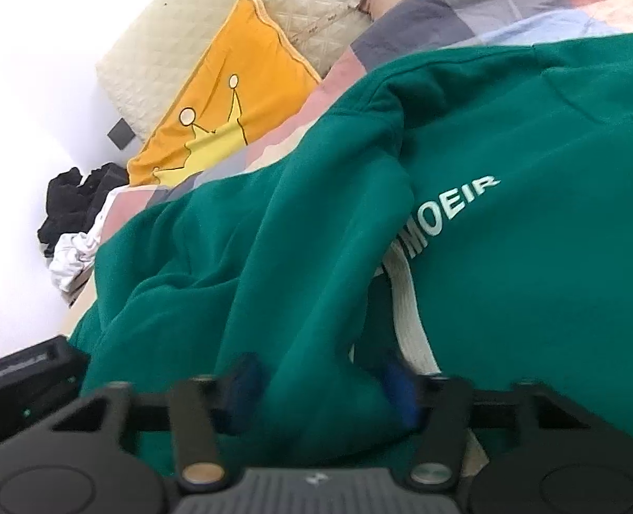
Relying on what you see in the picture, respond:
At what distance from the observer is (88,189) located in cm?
125.1

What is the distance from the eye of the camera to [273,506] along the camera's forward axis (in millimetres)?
49

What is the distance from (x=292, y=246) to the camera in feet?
0.600

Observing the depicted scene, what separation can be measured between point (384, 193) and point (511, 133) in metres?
0.096

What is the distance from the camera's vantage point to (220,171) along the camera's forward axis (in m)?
0.680

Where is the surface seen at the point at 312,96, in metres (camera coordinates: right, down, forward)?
(-0.006, -0.268, 0.610)

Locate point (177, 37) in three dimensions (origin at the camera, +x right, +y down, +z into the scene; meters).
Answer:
(-0.372, -0.590, 0.876)

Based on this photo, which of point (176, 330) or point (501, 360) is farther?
point (176, 330)

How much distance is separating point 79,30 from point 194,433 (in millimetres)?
1431

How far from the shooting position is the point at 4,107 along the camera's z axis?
109.3cm

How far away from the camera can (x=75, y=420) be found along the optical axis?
0.070 m

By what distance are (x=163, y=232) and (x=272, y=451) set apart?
21.0cm

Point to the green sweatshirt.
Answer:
[548,270]

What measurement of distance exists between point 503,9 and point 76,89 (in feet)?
4.495

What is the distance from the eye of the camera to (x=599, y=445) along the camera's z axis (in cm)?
5.2

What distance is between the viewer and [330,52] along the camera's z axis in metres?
0.811

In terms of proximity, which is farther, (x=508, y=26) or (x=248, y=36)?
(x=248, y=36)

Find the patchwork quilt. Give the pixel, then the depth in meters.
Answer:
(496, 3), 0.411 meters

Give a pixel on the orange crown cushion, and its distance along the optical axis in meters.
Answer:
(229, 97), 0.782 meters

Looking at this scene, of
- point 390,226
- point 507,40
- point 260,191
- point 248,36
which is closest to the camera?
point 390,226
